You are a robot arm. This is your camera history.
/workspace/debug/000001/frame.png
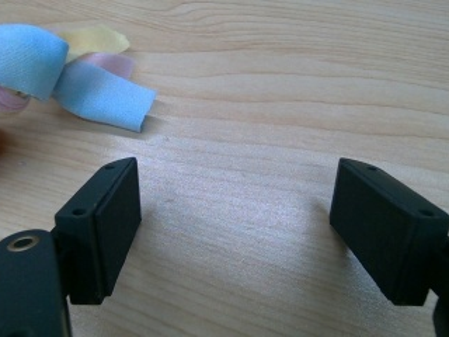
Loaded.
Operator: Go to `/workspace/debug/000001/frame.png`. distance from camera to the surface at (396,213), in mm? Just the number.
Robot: 68
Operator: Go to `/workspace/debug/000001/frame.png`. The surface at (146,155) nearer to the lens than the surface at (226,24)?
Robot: yep
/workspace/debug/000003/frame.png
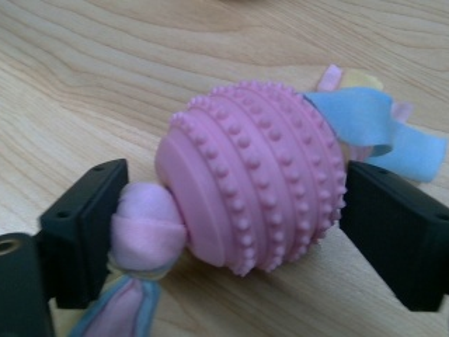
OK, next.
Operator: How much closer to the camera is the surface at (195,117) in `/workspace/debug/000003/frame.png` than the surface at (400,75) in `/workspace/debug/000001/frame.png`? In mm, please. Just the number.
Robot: 63
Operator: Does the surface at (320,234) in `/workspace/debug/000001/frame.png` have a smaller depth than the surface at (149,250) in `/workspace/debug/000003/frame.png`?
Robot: nope
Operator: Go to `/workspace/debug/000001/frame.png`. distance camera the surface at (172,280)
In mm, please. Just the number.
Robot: 94
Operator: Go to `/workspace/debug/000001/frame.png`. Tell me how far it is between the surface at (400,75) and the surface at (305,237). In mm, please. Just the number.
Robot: 91
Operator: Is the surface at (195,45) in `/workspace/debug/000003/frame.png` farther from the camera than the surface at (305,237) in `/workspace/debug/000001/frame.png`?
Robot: yep
